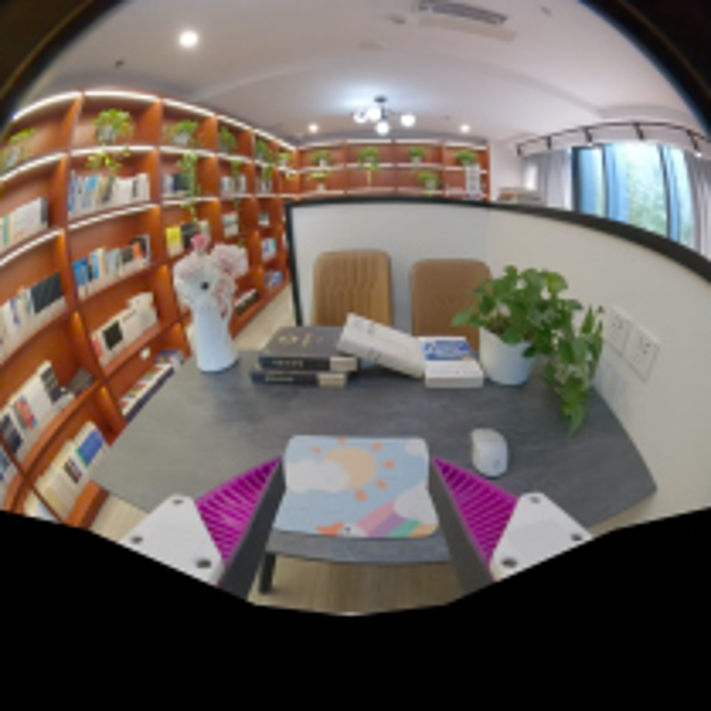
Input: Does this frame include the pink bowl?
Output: nope
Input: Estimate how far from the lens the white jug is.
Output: 0.64 m
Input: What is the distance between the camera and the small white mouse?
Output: 0.44 m
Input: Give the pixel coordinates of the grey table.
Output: <226, 416>
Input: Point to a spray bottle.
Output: not in view
